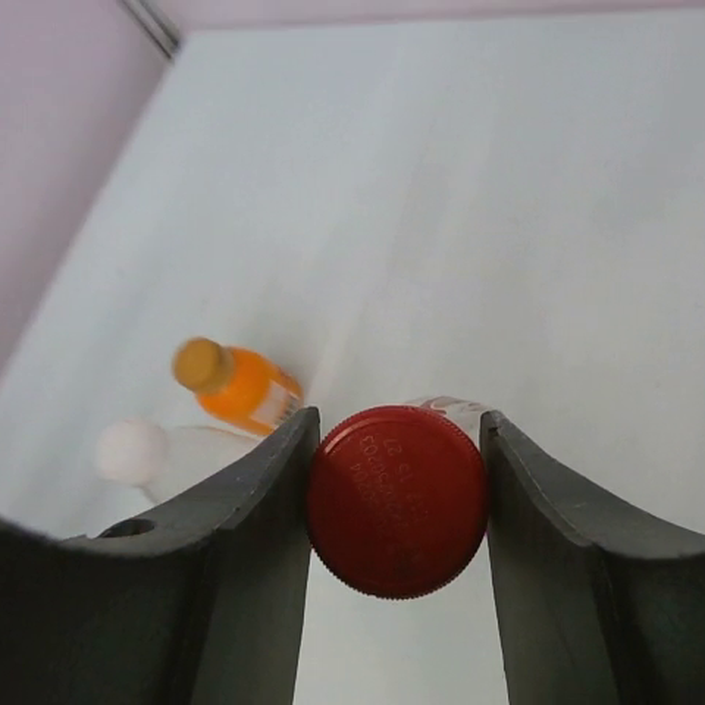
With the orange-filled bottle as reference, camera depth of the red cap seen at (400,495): closer.
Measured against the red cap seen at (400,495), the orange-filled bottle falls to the left in the image.
